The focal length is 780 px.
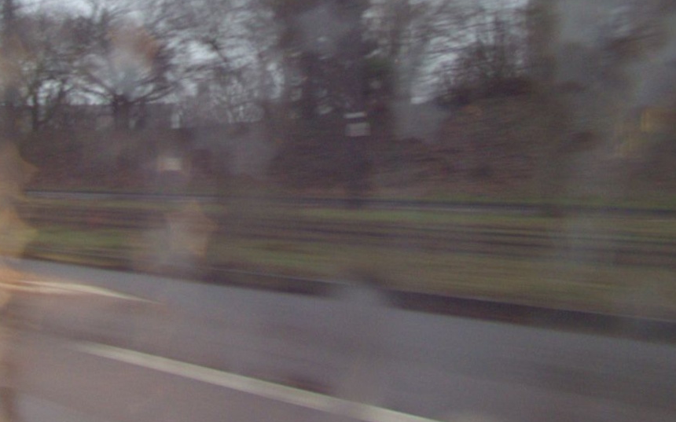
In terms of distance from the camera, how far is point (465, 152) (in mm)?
36536

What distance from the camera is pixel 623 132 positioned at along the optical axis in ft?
114

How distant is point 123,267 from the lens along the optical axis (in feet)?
33.1

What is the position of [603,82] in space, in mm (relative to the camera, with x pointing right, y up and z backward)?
(12580, 6113, -39747)

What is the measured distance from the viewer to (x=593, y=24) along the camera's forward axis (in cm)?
3147

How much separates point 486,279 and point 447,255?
108 inches

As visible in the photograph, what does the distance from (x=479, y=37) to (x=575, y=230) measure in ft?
65.9

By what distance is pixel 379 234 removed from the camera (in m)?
14.9

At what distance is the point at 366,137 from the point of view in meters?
40.3

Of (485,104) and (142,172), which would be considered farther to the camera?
(142,172)

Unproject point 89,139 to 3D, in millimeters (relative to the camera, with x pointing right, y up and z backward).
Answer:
(-17252, 4734, -52390)

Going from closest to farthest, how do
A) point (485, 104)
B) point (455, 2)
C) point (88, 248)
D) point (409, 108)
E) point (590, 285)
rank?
point (590, 285), point (88, 248), point (455, 2), point (485, 104), point (409, 108)

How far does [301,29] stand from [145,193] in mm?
12051

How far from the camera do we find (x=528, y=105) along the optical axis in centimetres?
3953

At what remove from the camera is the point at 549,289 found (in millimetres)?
7654

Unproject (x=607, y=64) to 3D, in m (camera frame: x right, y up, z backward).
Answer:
(10.39, 5.65, -32.36)

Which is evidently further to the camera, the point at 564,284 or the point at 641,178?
the point at 641,178

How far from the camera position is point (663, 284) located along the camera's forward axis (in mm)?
8879

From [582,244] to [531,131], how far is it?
2405 cm

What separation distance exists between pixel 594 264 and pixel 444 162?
26.0 meters

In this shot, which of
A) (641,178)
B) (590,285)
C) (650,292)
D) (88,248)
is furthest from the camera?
(641,178)

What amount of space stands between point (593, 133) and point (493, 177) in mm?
5207
